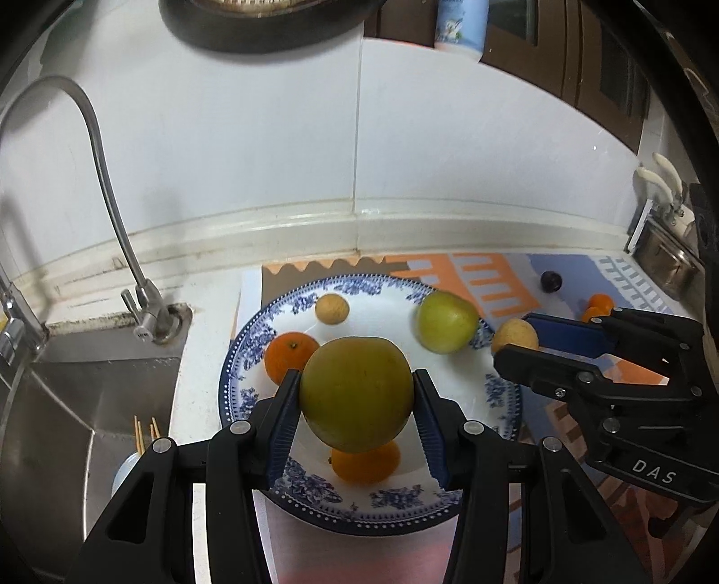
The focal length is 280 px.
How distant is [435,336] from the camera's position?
0.194 meters

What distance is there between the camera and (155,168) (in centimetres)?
20.7

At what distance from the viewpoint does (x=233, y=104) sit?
19.1 centimetres

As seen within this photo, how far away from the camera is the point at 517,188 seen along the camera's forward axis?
1.042 feet

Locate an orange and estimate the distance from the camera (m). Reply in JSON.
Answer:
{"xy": [366, 463], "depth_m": 0.127}

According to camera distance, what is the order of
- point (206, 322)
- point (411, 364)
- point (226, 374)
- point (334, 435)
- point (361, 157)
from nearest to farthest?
point (334, 435), point (226, 374), point (411, 364), point (206, 322), point (361, 157)

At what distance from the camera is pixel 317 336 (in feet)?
0.714

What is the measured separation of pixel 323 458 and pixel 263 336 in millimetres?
106

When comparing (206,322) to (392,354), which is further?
(206,322)

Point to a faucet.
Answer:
(104, 189)

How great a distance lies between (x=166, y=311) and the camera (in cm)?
23.0

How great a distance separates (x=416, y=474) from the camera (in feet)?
0.454

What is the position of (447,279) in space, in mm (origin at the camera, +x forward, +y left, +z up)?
(287, -98, 28)

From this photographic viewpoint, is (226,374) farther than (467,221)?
No

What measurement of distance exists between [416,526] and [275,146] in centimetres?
32.0

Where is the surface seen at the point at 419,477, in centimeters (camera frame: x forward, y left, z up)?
(13.7, -3.7, -10.1)

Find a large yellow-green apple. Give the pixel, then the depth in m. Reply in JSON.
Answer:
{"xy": [356, 394], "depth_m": 0.090}

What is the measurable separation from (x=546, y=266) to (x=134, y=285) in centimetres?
55.5

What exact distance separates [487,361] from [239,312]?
0.220 m

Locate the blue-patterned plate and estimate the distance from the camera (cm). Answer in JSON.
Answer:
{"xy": [252, 342], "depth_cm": 20.1}

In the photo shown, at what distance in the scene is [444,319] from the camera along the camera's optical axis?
189 mm

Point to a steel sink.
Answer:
(68, 404)

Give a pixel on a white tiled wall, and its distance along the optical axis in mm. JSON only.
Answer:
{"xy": [270, 135], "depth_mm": 224}
